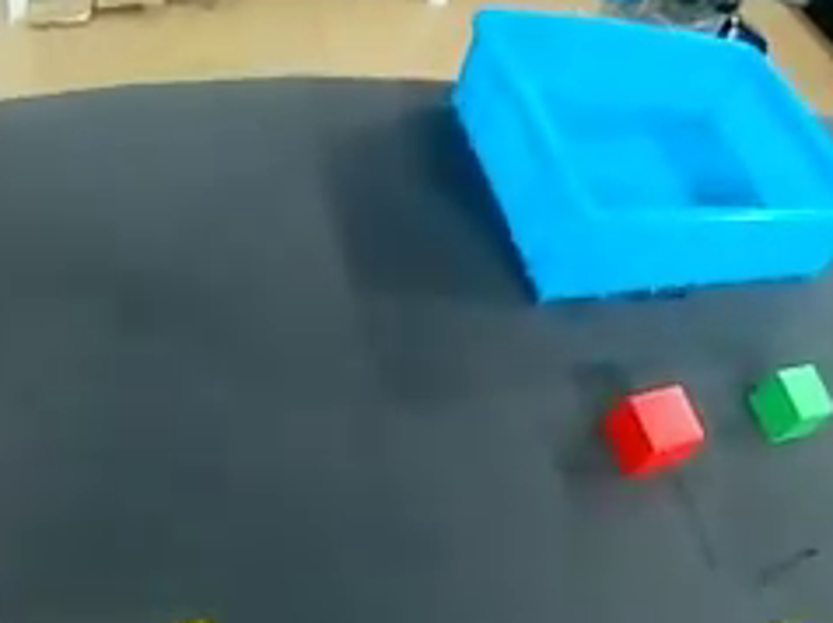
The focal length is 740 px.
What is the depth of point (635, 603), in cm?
30.1
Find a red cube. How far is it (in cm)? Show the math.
Position in the image: (656, 428)
Opposite edges: (611, 446), (696, 413)
Apparent size = √((696 − 611)² + (446 − 413)²) = 91 px
Physical size ≈ 4.2 cm
Depth = focal length × physical size ÷ apparent size = 740 × 4.2 ÷ 91 = 34.2 cm
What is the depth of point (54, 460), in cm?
25.7
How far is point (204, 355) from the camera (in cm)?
30.6
